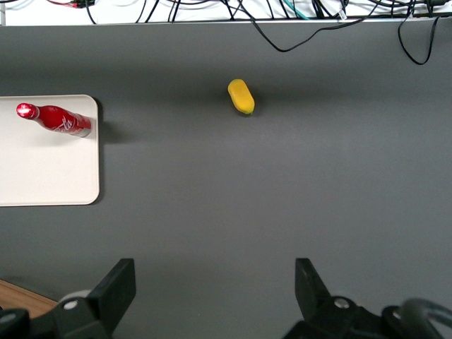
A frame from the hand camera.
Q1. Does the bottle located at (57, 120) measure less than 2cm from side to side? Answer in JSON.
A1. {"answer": false}

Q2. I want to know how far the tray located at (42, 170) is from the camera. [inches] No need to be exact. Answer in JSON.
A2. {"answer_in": 26}

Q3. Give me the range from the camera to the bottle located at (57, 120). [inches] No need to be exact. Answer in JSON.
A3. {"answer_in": 21}

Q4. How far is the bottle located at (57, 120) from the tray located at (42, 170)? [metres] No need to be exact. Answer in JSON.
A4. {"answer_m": 0.19}

